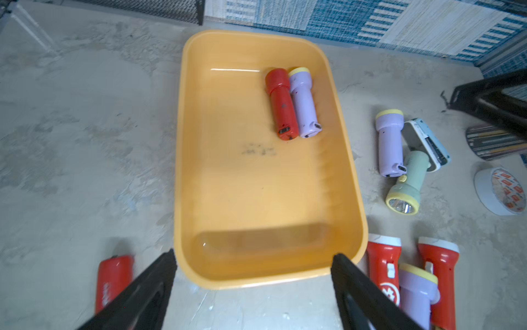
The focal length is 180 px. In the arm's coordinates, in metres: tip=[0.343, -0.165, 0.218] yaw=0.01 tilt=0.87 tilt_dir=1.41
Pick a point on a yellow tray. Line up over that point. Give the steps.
Yellow tray: pixel (269, 210)
Where the gripper would land: (231, 249)
Offset right in the picture ≈ 0.060 m
Offset up in the picture ≈ 0.053 m
Picture right, in the arm's axes = (cos(yaw), sin(yaw)) = (cos(0.01), sin(0.01)) = (1.000, 0.010)
Picture up, in the arm's axes = (-sin(yaw), cos(yaw)) = (-0.010, 1.000)
Move = offset right · picture right + offset up · picture up = 0.060 · (1.000, 0.010) + 0.053 · (-0.010, 1.000) = (0.059, 0.054) m
Goal = tip + move = (0.343, -0.165) + (0.059, 0.054) = (0.402, -0.111) m
Distance to move = √(0.059² + 0.054²) = 0.080 m
Lined up to begin with (within 0.02 m)? 0.080 ≥ 0.02, so no
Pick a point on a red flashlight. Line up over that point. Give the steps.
Red flashlight: pixel (277, 78)
Where the gripper would land: (231, 249)
Offset right in the picture ≈ 0.069 m
Offset up in the picture ≈ 0.268 m
Picture right, in the arm's axes = (cos(yaw), sin(yaw)) = (cos(0.01), sin(0.01)) = (1.000, 0.010)
Picture up, in the arm's axes = (-sin(yaw), cos(yaw)) = (-0.010, 1.000)
Move = offset right · picture right + offset up · picture up = 0.069 · (1.000, 0.010) + 0.268 · (-0.010, 1.000) = (0.066, 0.269) m
Goal = tip + move = (0.343, -0.165) + (0.066, 0.269) = (0.409, 0.104) m
Distance to move = √(0.066² + 0.269²) = 0.277 m
Lined up to begin with (within 0.02 m)? 0.277 ≥ 0.02, so no
